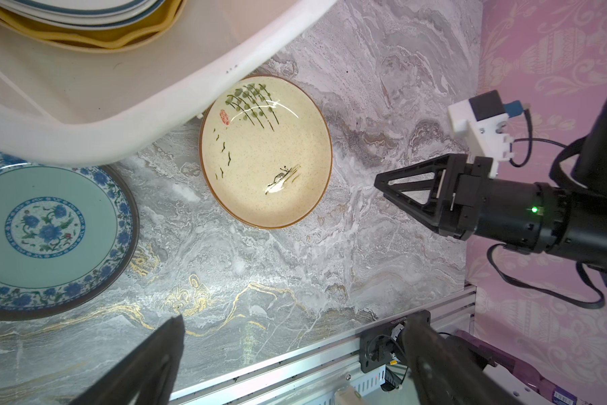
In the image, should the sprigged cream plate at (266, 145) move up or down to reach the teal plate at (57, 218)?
Down.
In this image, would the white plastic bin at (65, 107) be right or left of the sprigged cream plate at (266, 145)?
Left.
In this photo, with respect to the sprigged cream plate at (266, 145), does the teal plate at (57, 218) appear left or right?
Left.
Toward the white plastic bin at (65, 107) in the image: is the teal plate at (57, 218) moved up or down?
Up.
